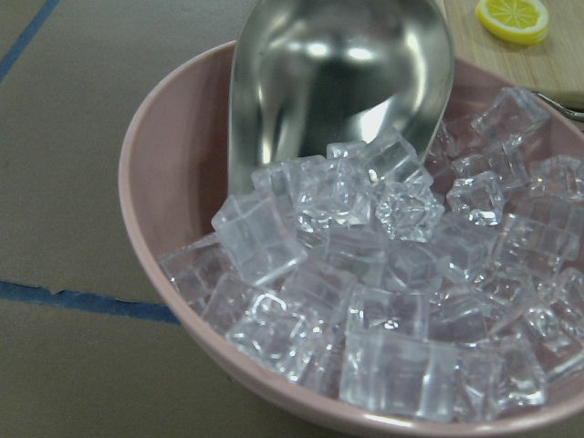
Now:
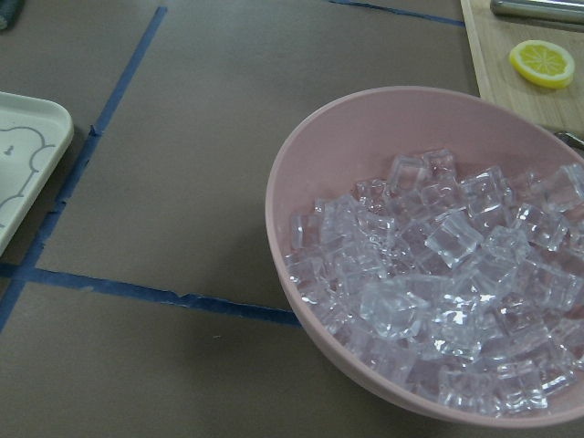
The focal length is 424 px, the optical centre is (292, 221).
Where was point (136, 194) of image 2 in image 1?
[14, 172]
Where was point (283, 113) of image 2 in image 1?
hidden
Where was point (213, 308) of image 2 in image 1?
[93, 308]
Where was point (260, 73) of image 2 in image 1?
[184, 32]
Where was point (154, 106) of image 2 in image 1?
[52, 69]
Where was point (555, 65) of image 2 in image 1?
[526, 17]
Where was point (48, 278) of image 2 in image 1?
out of view
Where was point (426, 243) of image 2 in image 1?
moved
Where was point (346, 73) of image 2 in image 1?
hidden
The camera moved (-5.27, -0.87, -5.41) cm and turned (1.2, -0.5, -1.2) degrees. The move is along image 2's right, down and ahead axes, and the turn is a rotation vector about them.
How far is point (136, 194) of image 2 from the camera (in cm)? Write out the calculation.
Same point in image 1: (14, 172)
Lens distortion: small
With the camera's turn undone = (14, 172) rotated by (-1.2, 0.5, 1.2) degrees = (21, 176)
Shift in x = 21 - 136 = -115 px
Pixels from centre = 21 - 292 = -271 px
Depth = (focal length × move right - pixels from centre × move ahead) / shift = (424 × (-5.27) - (-271) × (-5.41)) / (-115) = (-2234.48 - 1466.11) / (-115) = -3700.59 / (-115) = 32.2 cm
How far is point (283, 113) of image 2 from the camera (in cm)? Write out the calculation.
Same point in image 1: hidden, so can't triangulate
Depth ≈ 38.6 cm
